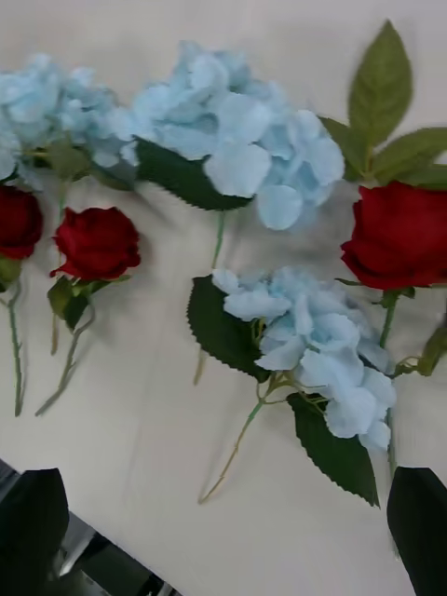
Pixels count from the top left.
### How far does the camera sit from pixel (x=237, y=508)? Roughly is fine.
About 0.38 m

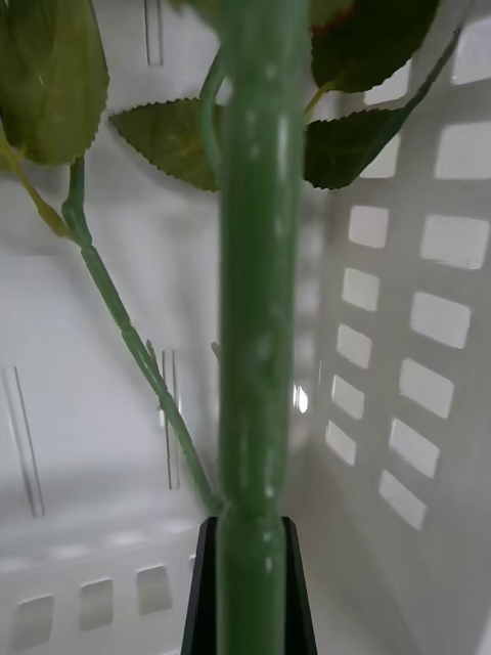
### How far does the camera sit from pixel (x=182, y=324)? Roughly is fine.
About 0.17 m

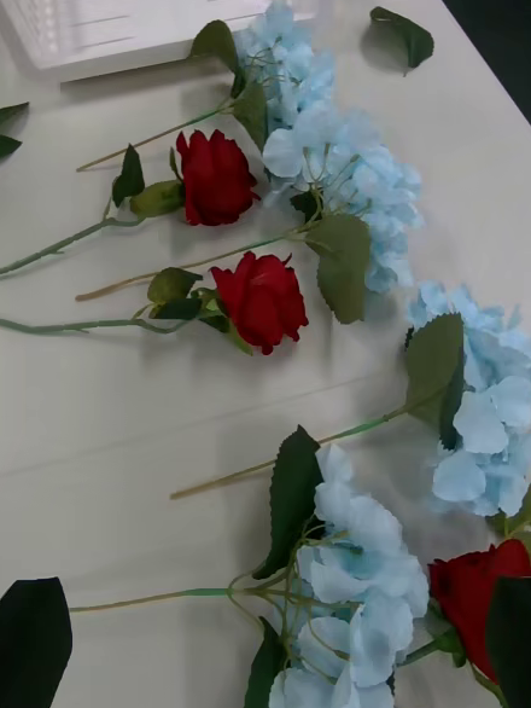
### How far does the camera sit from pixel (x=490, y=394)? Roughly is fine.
About 0.30 m

